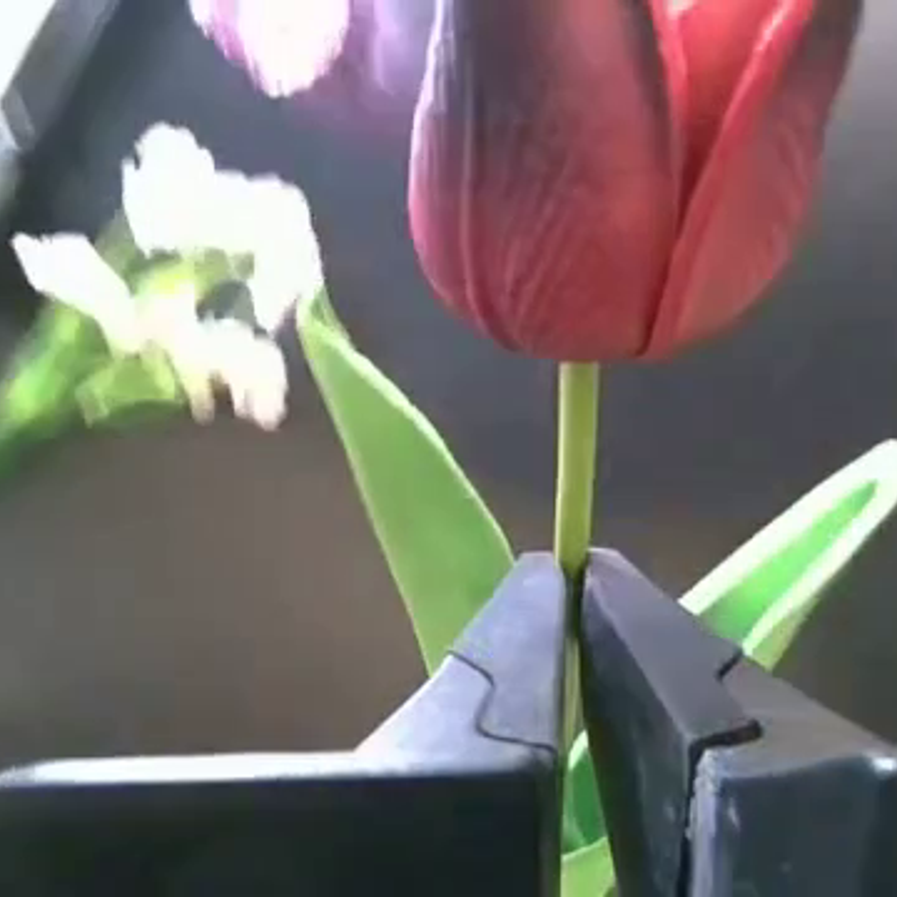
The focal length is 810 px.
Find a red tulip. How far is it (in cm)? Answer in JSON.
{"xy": [624, 113], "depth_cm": 7.6}
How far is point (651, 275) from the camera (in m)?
0.085
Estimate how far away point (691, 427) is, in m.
0.275
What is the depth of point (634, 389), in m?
0.288
